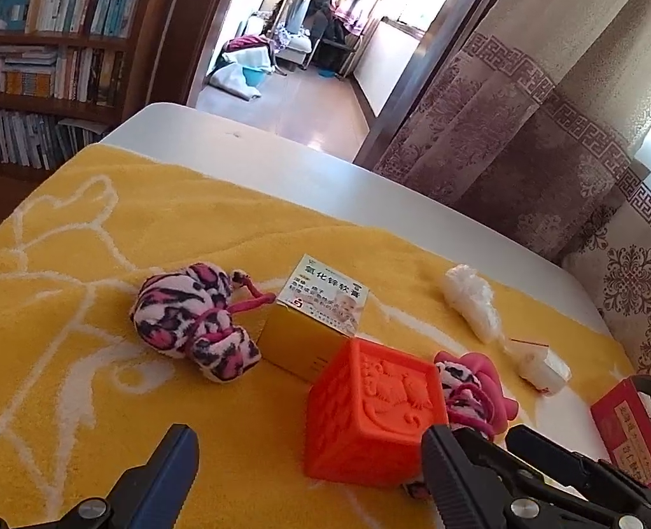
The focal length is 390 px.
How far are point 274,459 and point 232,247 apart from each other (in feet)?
0.509

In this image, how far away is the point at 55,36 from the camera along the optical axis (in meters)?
0.881

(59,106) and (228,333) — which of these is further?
(59,106)

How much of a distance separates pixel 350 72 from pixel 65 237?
180.06 inches

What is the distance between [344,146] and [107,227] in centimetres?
252.9

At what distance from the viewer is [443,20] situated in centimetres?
120.3

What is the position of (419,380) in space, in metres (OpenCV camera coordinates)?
(0.047, 0.057, 0.185)

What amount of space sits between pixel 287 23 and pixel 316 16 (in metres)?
0.516

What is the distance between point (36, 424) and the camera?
12.8cm

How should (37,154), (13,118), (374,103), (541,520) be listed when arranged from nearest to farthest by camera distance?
(541,520) → (13,118) → (37,154) → (374,103)

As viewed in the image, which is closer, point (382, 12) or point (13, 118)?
point (13, 118)

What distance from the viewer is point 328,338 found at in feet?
0.645

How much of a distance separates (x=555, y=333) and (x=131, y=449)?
462mm

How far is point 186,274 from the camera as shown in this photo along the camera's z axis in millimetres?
190

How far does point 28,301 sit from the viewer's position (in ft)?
0.557

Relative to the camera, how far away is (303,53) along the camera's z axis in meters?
3.565

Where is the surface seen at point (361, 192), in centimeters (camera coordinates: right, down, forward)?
(4.3, -8.7, 46.3)

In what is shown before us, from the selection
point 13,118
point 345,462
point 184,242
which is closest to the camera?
point 345,462

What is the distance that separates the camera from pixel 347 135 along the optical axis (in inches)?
111.93

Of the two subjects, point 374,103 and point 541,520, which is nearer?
point 541,520

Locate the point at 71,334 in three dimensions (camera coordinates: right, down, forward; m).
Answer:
(-0.133, 0.032, 0.172)

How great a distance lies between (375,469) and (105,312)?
16.4 centimetres

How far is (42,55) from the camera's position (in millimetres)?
926
